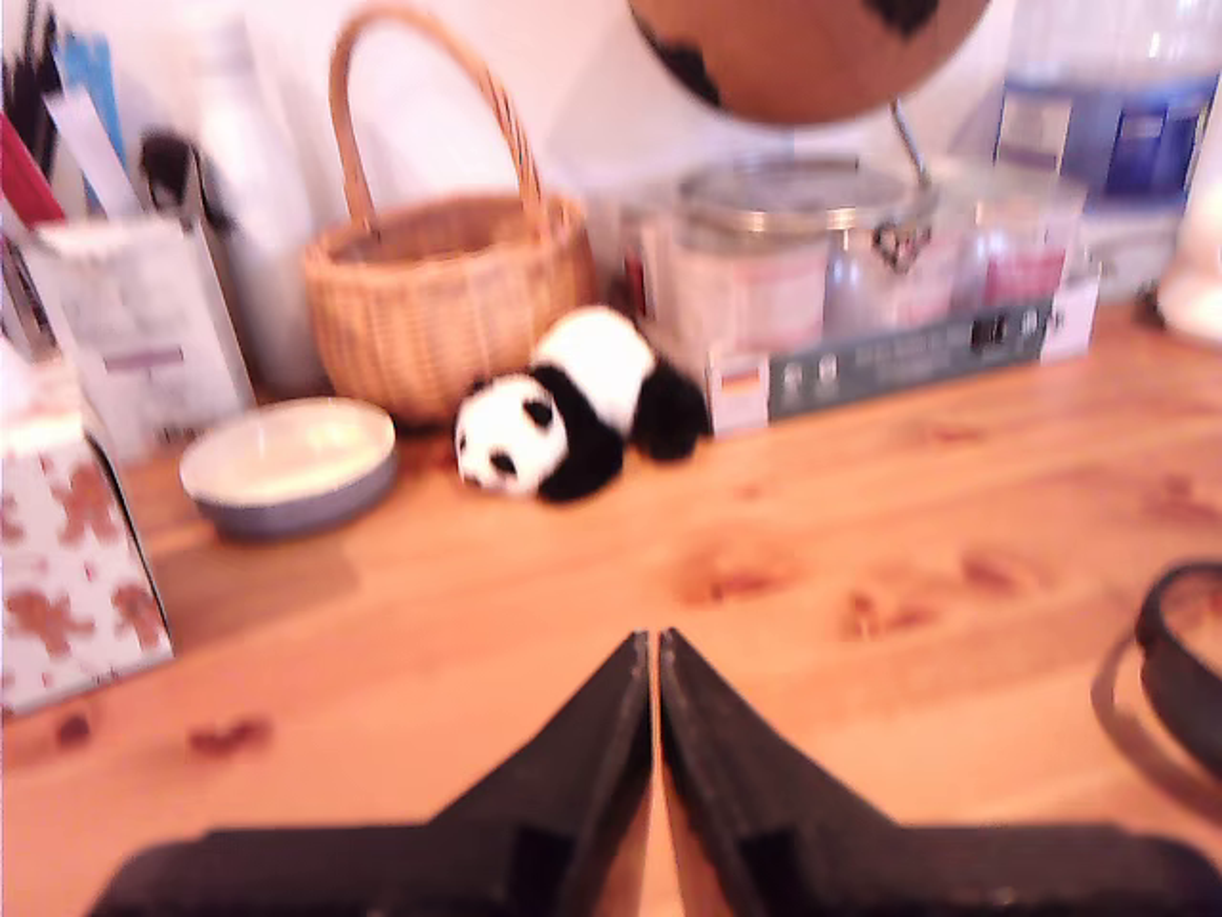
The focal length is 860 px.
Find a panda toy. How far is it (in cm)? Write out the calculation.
Location: (545, 430)
Edges: (494, 490), (662, 358)
Size in the image = √((662 − 494)² + (490 − 358)²) = 214 px
Real size ≈ 14.0 cm
Distance = focal length × real size ÷ size in the image = 860 × 14.0 ÷ 214 = 56.3 cm
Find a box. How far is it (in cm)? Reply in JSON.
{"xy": [83, 602], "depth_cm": 39.0}
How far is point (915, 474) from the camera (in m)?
0.52
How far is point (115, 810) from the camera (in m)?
0.34
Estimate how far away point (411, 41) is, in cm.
65.1
